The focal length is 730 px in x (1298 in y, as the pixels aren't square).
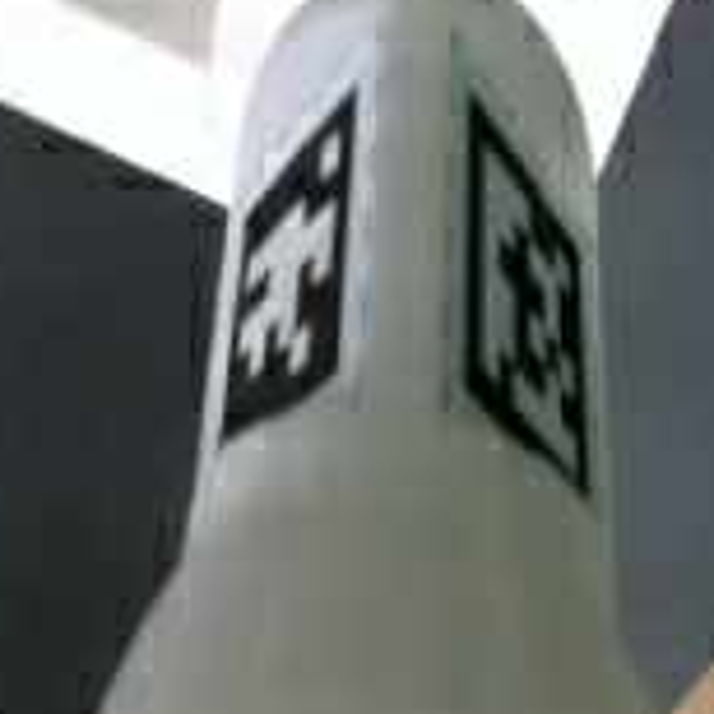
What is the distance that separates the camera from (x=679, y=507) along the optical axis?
27.9 cm

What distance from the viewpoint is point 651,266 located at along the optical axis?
231mm

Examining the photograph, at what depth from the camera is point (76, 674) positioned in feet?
1.081

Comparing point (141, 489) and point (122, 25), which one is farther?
point (141, 489)

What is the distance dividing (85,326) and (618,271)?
17.1 centimetres

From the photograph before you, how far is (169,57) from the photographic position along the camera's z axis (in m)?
0.165

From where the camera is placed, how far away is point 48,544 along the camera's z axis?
289 millimetres

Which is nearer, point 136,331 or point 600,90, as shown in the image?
point 600,90

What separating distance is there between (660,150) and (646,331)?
4.1cm

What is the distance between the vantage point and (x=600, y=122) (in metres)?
0.171

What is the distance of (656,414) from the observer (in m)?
0.259

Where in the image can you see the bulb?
(363,498)

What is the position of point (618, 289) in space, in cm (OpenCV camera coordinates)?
(8.1, -1.2, 23.5)

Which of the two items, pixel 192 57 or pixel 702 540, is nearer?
pixel 192 57

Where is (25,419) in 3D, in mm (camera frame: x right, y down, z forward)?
(-120, 13, 259)

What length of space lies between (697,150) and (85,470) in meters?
0.213

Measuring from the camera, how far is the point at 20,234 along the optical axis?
224 millimetres

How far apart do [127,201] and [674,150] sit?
0.521ft
